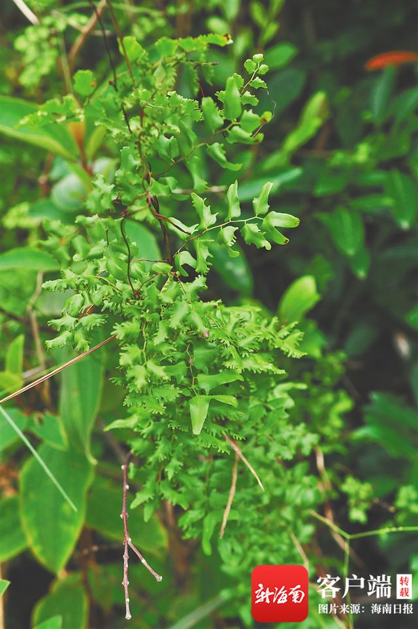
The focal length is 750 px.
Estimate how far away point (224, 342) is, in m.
0.46
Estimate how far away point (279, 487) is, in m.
0.58
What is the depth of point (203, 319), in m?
0.44
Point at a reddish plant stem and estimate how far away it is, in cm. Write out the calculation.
Pixel: (129, 541)
Edges: (127, 455), (130, 616)
Span in pixels = √((130 − 127)² + (616 − 455)²) = 161 px
Actual span ≈ 10.0 cm
Depth = focal length × actual span ÷ span in pixels = 750 × 10.0 ÷ 161 = 46.6 cm
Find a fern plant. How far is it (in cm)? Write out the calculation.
Pixel: (168, 308)
Edges: (133, 38), (235, 571)
Span in pixels = √((235 − 133)² + (571 − 38)²) = 543 px
Actual span ≈ 34.3 cm
Depth = focal length × actual span ÷ span in pixels = 750 × 34.3 ÷ 543 = 47.4 cm
